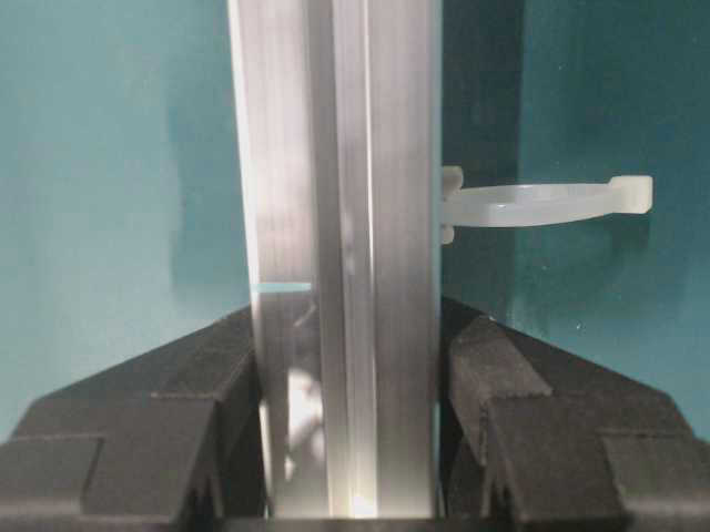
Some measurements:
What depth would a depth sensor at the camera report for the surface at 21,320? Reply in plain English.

The surface at 21,320 lies at roughly 178 millimeters from the camera.

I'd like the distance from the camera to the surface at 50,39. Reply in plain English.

From the viewpoint of this photo, the surface at 50,39 is 155 millimeters away.

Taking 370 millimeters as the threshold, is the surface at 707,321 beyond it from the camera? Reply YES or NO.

NO

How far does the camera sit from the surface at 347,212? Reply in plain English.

By my estimate, the surface at 347,212 is 105 millimeters from the camera.

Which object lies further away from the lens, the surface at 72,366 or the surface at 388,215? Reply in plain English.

Of the pair the surface at 72,366 and the surface at 388,215, the one farther out is the surface at 72,366.

